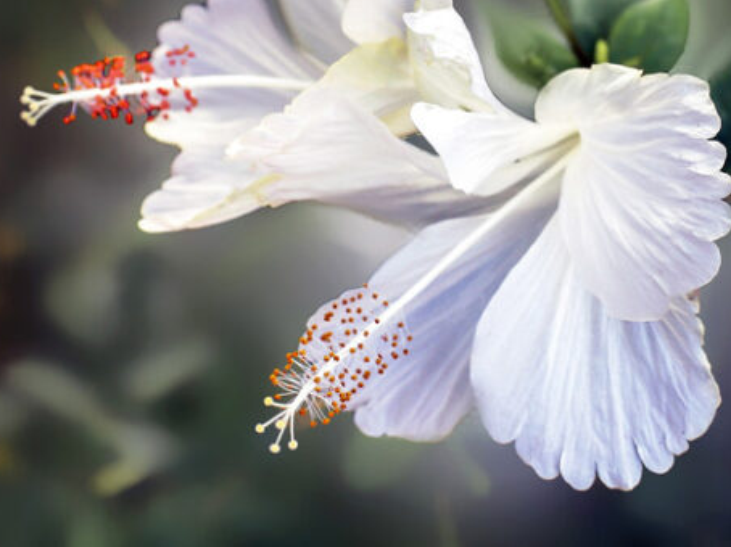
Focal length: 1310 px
Between the green stem at <557, 12> and the white petal at <586, 375>, which is nearer the lens?
Answer: Looks like the white petal.
How far into the scene is the flower center at <361, 338>, counting from the camera?
Answer: Looks like 27.9 centimeters.
Find the depth of point <636, 296>.
Answer: Its depth is about 26.1 centimeters.
